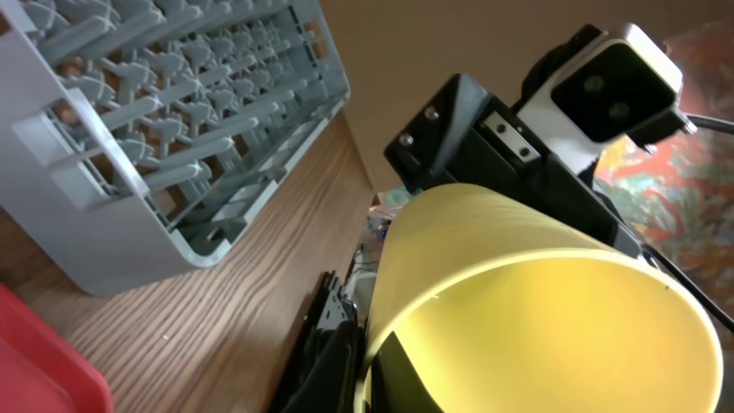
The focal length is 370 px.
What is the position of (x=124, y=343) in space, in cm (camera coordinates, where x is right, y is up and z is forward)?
(-19.1, -10.6, 29.0)

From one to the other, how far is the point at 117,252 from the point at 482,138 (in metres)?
0.245

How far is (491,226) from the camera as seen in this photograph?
0.289ft

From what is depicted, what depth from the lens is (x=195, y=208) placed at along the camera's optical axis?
1.208ft

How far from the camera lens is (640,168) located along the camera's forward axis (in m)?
2.244

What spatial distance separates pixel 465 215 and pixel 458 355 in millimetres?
61

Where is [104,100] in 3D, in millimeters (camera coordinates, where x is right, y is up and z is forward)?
(-214, 88, 301)

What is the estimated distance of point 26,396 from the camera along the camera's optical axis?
226 millimetres

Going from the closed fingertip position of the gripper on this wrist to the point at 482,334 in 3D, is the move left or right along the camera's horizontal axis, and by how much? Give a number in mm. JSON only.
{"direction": "right", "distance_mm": 43}

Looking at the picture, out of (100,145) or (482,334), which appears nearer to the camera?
(482,334)

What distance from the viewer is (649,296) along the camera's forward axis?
8.9cm

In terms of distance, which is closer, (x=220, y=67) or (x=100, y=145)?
(x=100, y=145)

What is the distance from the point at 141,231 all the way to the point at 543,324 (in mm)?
228

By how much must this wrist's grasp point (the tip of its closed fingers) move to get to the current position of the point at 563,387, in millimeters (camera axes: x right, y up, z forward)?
(61, -21, 17)

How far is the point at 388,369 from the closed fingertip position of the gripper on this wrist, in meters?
0.030

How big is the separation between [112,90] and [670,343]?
1.203 ft

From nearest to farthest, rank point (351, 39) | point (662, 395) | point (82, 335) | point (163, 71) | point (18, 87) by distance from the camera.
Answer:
point (662, 395) < point (18, 87) < point (82, 335) < point (163, 71) < point (351, 39)

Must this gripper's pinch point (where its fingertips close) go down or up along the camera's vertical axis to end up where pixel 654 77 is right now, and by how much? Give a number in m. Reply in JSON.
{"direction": "up", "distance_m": 0.094}

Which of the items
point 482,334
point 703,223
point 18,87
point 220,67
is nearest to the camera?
point 482,334

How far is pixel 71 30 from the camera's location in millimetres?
230

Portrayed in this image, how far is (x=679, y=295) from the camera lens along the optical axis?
0.255 feet

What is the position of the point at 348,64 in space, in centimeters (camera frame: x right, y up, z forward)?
(-4.3, 31.9, 82.5)

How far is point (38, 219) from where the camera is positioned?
238 millimetres

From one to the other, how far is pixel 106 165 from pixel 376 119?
0.699 meters

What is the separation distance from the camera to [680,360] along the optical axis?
87 mm

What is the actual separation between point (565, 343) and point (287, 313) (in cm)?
42.7

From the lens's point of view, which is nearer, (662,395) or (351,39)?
(662,395)
